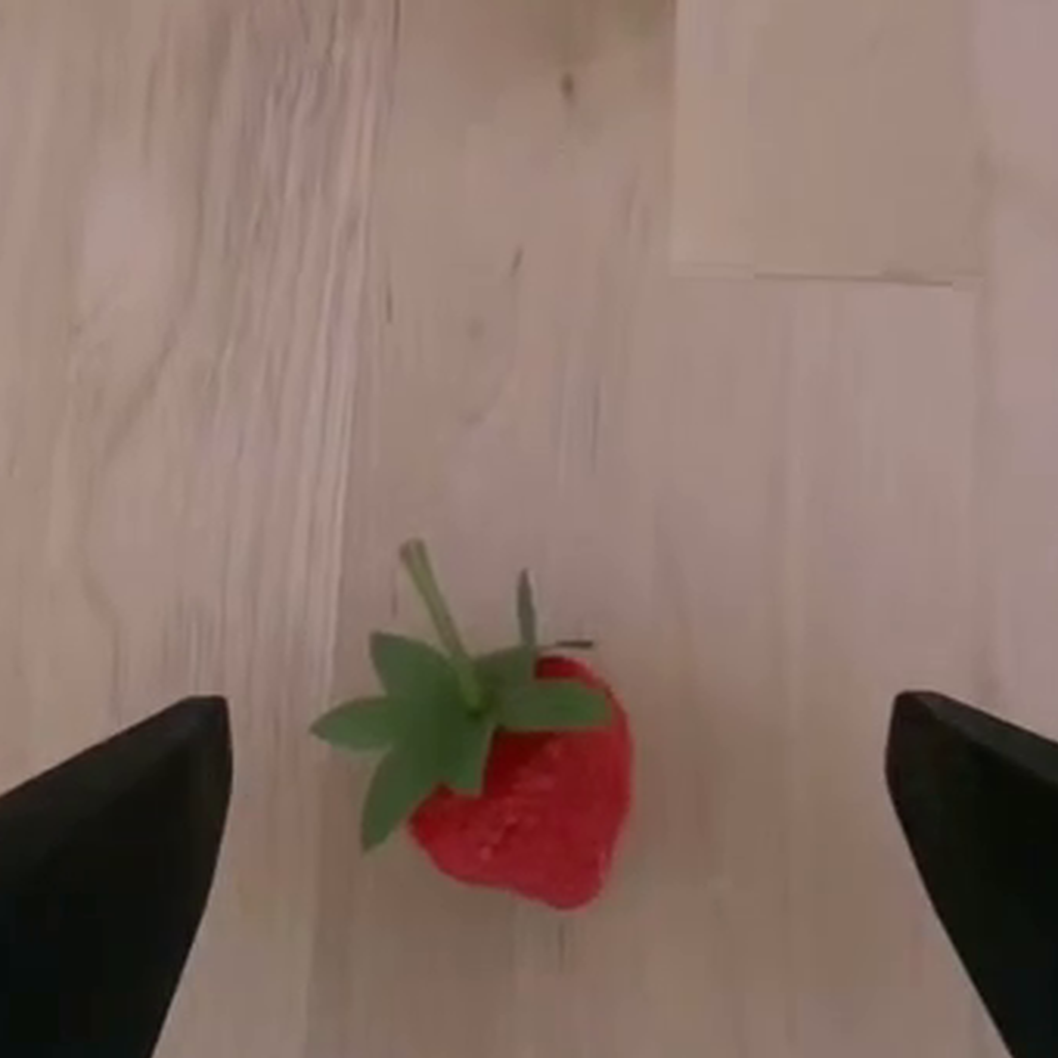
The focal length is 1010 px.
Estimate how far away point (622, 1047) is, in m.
0.141
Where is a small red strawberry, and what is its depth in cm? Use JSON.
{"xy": [522, 789], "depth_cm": 11.7}
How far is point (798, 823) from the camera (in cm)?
14.4
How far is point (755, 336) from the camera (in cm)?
15.3
